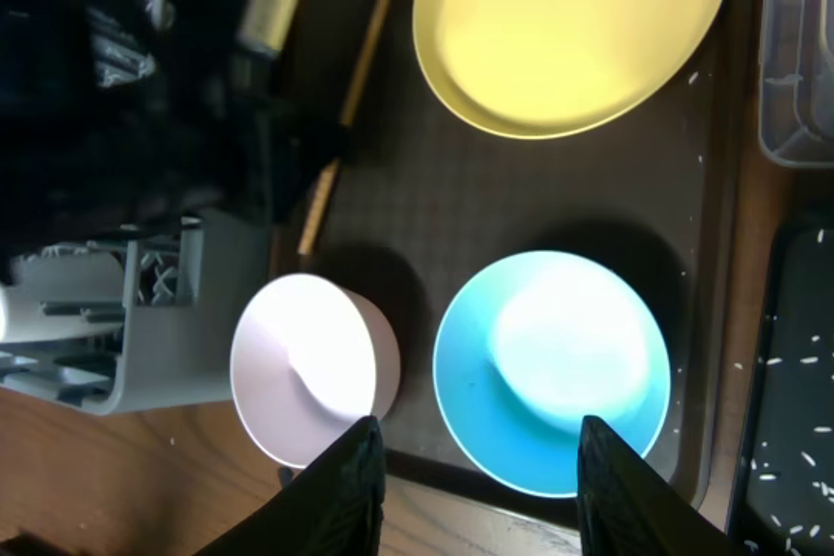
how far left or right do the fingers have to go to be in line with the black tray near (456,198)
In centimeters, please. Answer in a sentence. The side-to-side move that centers the gripper on the black tray near (456,198) is 1.3 cm left.
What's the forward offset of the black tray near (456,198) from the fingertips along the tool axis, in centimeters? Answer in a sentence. Along where the gripper points, the separation between its tips and the black tray near (456,198) is 24.2 cm.
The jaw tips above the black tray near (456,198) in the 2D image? No.
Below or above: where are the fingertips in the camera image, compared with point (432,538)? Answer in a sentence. The fingertips appear above point (432,538) in the camera image.
